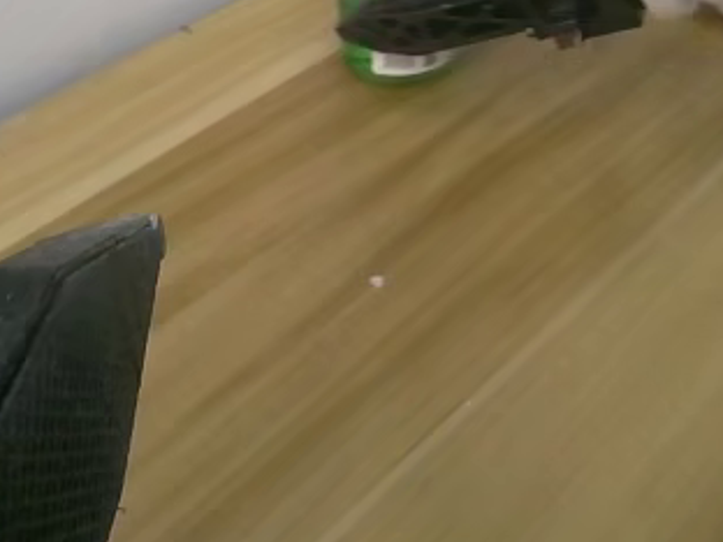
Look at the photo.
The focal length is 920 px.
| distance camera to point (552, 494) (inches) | 10 |
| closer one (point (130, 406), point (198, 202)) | point (130, 406) |
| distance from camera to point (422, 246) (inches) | 12 |
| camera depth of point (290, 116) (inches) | 13 |
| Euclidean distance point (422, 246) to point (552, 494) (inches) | 4 |
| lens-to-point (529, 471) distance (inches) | 10 |
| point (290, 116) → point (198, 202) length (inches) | 2 |
